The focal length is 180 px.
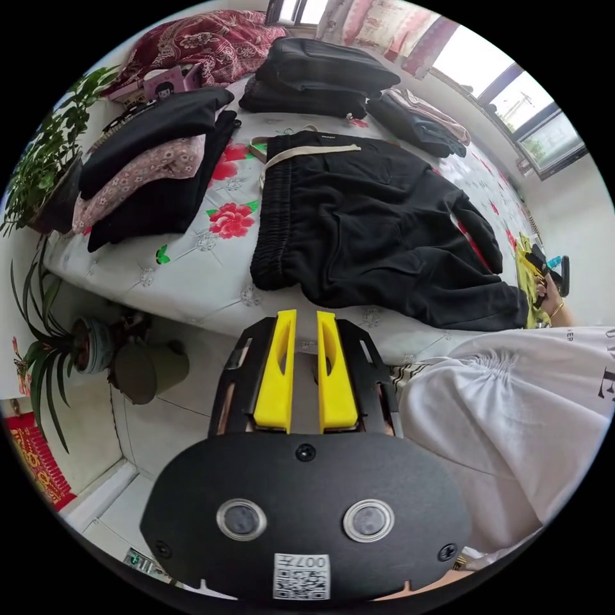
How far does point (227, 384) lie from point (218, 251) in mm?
243

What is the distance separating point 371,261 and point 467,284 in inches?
10.75

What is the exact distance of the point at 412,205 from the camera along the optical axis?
323mm

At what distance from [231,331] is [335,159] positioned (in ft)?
1.296

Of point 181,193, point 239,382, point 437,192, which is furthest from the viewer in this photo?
point 437,192

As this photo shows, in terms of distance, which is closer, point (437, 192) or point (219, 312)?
point (219, 312)

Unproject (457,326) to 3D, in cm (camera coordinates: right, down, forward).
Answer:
(30.5, 3.0, 29.8)

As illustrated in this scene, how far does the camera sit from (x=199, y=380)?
0.954 metres

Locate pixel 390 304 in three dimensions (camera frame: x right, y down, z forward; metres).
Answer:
(0.122, -0.011, 0.257)

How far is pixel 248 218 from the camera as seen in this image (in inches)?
10.69

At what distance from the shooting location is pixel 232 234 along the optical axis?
0.261 metres

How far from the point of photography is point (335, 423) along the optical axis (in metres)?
0.061

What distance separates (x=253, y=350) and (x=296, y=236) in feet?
0.680

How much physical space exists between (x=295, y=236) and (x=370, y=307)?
0.160 metres

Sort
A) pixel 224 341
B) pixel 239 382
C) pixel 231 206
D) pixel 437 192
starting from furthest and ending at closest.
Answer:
pixel 224 341 → pixel 437 192 → pixel 231 206 → pixel 239 382

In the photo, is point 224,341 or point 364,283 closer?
point 364,283

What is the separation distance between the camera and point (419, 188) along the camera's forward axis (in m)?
0.343

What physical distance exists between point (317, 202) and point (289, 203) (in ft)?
0.156

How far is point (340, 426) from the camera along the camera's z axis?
61 mm

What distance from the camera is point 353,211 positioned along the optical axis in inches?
11.14

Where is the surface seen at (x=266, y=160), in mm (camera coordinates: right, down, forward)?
(-91, -314, 289)

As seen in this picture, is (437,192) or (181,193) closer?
(181,193)

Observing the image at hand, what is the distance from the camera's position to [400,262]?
0.269m
